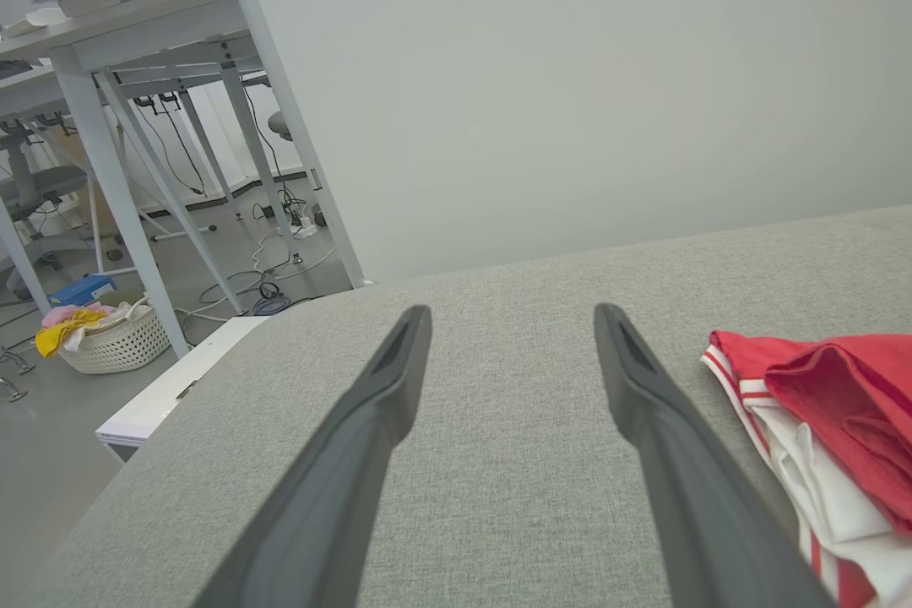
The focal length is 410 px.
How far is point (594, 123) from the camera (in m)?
0.602
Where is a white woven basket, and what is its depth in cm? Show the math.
Position in the image: (118, 349)
Edge pixels: (105, 329), (129, 370)
Size in the image = sqrt((129 - 105)**2 + (370 - 329)**2) = 48 px
Real size ~ 13.3 cm
Distance = focal length * real size / size in the image = 410 * 13.3 / 48 = 113.6 cm
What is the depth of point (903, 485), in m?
0.153
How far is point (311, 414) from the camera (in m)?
0.310
